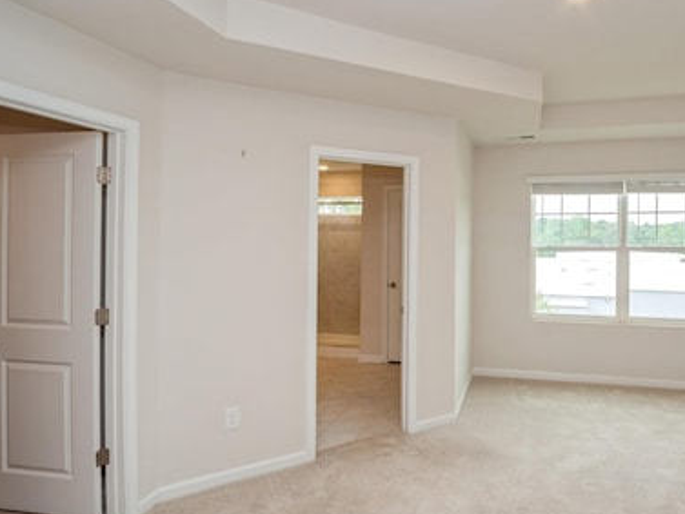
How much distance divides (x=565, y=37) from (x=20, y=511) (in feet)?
13.0

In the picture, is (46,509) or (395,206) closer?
(46,509)

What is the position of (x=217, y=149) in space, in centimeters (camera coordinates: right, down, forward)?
(-71, -64, 312)

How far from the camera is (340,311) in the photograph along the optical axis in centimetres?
712

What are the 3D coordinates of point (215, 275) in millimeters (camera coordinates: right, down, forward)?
(-724, 105, 3143)

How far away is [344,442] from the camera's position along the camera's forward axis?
12.1 feet

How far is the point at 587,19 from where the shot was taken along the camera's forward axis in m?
2.40

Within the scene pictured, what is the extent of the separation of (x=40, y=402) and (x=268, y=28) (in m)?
2.27

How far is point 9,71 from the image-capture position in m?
2.20

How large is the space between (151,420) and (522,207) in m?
3.79

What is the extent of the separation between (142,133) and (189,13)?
2.76ft

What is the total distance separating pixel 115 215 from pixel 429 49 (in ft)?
6.48

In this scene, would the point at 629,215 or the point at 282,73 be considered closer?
the point at 282,73

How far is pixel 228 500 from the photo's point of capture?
298 centimetres

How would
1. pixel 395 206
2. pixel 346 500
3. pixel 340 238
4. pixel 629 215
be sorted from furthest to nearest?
pixel 340 238 → pixel 395 206 → pixel 629 215 → pixel 346 500

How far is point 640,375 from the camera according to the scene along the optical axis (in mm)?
4530

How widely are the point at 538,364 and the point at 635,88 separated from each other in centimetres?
285

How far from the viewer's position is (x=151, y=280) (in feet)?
9.76

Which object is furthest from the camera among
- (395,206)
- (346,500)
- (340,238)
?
(340,238)

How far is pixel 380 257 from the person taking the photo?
237 inches

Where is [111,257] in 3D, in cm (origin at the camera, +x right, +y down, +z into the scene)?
(-115, 0, 281)

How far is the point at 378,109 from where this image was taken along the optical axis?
357 cm

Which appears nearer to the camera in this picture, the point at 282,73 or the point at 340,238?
the point at 282,73
